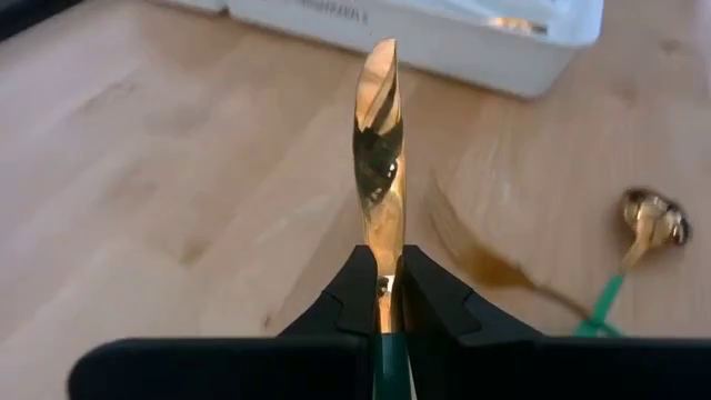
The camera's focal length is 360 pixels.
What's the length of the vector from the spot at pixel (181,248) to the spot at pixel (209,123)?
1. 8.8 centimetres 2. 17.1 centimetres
1.
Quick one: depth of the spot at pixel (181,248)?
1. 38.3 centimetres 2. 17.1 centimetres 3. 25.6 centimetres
2.
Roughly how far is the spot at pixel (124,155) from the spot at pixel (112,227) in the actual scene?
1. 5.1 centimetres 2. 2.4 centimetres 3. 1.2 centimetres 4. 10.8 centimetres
1.
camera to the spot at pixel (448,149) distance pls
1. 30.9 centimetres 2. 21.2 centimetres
2.
